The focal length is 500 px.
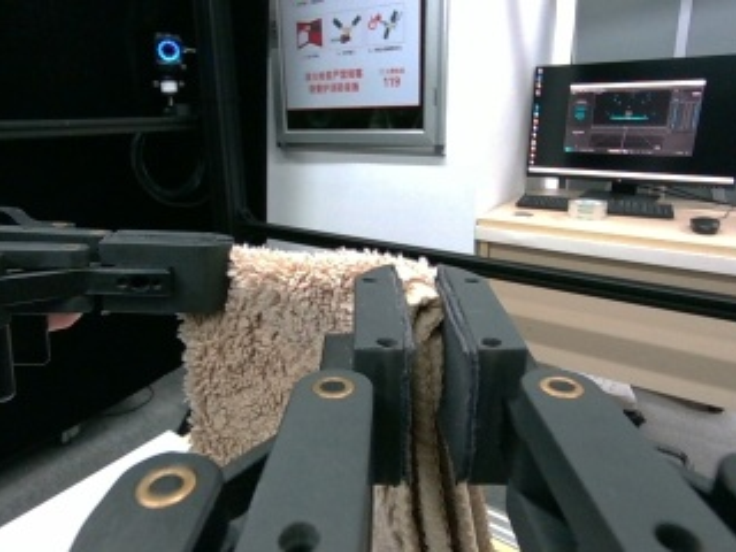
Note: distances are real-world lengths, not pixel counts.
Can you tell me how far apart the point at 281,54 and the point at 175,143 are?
0.461 m

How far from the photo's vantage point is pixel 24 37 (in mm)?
1171

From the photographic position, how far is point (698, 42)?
5.304 feet

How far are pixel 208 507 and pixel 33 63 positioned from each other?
4.875ft

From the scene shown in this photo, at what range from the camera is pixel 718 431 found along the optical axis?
1.660 metres

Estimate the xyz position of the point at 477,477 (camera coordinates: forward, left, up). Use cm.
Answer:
(7.7, -1.7, -3.1)

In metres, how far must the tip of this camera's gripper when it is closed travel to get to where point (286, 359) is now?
0.069

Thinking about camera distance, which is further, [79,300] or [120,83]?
[120,83]

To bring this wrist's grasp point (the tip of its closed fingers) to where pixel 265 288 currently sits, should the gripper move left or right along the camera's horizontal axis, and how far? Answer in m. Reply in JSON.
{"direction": "left", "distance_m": 0.043}

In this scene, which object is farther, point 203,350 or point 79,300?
point 203,350

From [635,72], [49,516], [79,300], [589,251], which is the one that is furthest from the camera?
[635,72]

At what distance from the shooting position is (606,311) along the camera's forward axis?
1342 millimetres

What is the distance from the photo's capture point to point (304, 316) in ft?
0.523

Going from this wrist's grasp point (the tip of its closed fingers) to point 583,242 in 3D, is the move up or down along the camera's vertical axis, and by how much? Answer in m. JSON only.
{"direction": "up", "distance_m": 0.092}

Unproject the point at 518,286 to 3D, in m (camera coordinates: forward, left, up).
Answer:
(1.467, -0.444, -0.030)

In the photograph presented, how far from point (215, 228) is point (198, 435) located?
148.7 centimetres

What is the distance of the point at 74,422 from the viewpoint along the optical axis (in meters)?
1.632

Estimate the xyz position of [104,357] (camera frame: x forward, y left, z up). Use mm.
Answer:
(1678, 883, -274)

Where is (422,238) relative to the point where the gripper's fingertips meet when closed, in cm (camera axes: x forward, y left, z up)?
(143.1, -15.8, 12.4)

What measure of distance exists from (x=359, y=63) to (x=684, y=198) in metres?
1.112

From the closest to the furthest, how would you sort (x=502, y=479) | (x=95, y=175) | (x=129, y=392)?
(x=502, y=479) < (x=95, y=175) < (x=129, y=392)

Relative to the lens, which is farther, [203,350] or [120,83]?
[120,83]

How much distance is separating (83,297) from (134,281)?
16mm

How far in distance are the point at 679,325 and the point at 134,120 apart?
59.75 inches

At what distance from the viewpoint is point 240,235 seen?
158.5cm

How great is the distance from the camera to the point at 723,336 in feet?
3.937

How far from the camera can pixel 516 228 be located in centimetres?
137.8
